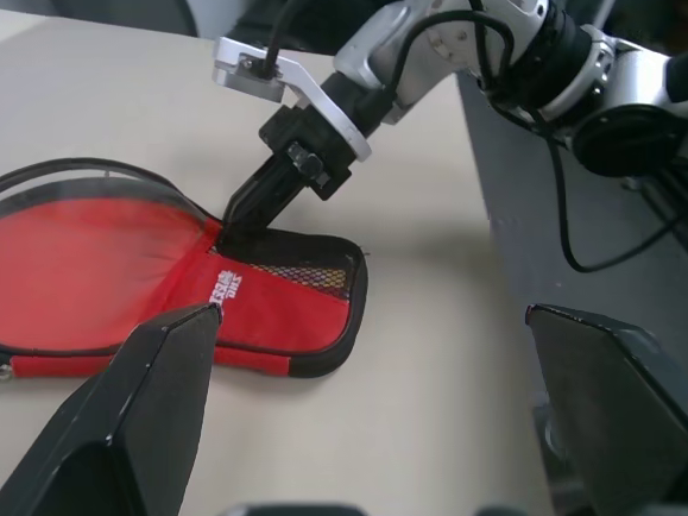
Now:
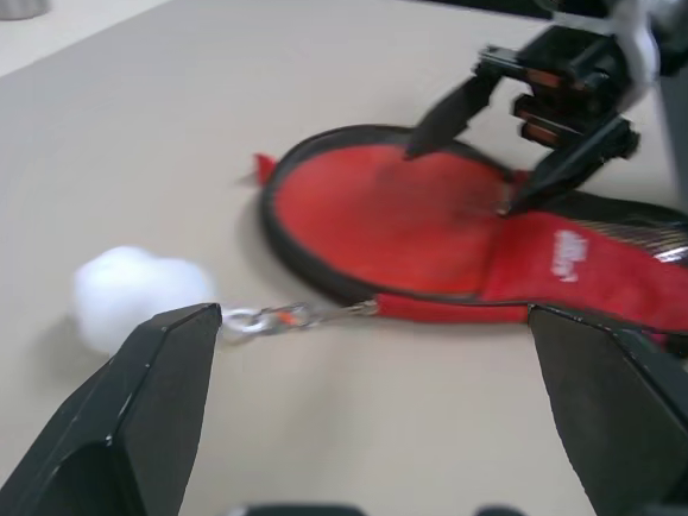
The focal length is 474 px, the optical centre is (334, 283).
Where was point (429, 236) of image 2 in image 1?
[98, 289]
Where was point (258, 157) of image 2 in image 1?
out of view
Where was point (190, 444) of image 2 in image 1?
on the gripper
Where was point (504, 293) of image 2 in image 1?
hidden
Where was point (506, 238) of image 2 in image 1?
[170, 284]
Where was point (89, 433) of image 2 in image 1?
on the gripper
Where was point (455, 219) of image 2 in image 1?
[131, 269]
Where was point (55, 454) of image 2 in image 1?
on the gripper
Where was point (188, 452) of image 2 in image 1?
on the gripper
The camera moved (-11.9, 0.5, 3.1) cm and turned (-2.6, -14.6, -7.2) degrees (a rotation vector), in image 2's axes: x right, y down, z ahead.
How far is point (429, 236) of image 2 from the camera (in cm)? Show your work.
Match in image 1: (98, 289)
Lens distortion: small
Corrected for the turn = (98, 289) rotated by (2.6, 14.6, 7.2) degrees = (236, 248)
Shift in x = 236 - 429 = -193 px
Pixels from centre = 236 - 334 = -98 px
Depth = (focal length * move right - pixels from centre * move ahead) / shift = (474 * (-11.9) - (-98) * 3.1) / (-193) = (-5640.6 - (-303.8)) / (-193) = -5336.8 / (-193) = 27.7 cm
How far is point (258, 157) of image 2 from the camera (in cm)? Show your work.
Match in image 1: out of view, so can't triangulate
Depth by eye: about 32.1 cm
